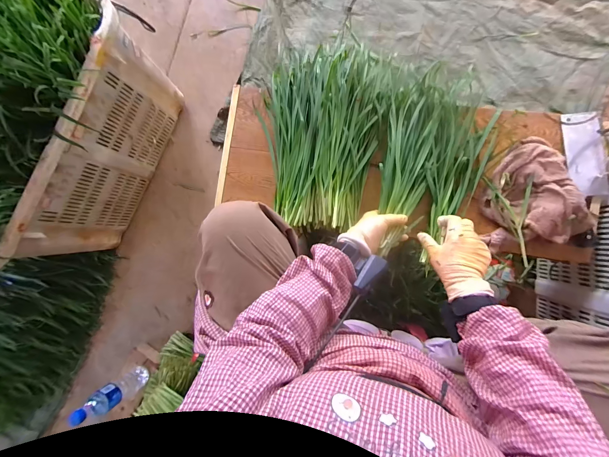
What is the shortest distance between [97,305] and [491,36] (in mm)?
1582

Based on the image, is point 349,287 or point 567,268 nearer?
point 349,287

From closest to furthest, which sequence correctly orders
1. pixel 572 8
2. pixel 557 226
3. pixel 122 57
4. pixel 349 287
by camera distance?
pixel 349 287 → pixel 557 226 → pixel 122 57 → pixel 572 8

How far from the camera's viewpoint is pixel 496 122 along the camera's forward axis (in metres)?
0.575

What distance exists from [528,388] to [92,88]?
0.931 metres

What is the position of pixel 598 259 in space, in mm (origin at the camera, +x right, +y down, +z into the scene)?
(607, 64, 563)

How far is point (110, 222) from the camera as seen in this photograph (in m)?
0.838

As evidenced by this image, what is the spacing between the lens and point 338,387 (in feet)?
0.970

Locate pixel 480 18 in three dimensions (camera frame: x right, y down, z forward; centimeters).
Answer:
(53.4, -63.8, 82.8)

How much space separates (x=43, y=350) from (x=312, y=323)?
1.069 m

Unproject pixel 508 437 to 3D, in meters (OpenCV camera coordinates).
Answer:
(0.240, 0.246, 0.320)

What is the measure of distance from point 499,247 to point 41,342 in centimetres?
140.7

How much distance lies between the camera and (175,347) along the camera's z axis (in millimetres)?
828

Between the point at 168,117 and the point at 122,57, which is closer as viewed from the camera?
the point at 122,57

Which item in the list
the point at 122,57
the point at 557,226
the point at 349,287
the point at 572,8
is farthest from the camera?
the point at 572,8

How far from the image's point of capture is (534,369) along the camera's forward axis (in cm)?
33.8

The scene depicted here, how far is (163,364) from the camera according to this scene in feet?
2.495

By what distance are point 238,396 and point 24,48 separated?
27.87 inches

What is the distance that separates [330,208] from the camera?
573mm

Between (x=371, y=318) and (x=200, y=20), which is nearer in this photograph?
(x=371, y=318)

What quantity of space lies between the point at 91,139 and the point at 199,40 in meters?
0.536

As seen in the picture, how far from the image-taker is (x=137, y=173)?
33.31 inches

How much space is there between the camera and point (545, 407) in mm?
310
